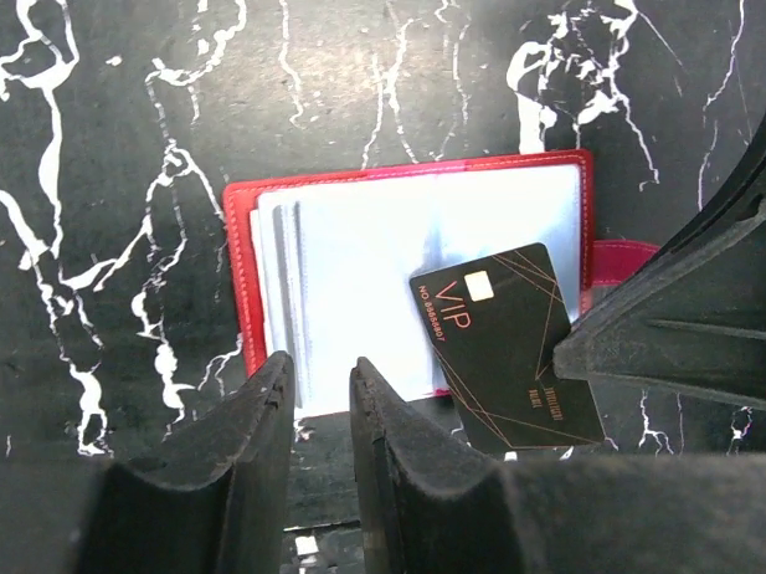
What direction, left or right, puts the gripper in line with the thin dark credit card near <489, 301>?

Right for the thin dark credit card near <489, 301>.

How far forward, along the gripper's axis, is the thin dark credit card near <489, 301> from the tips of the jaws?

About 2.0 in.

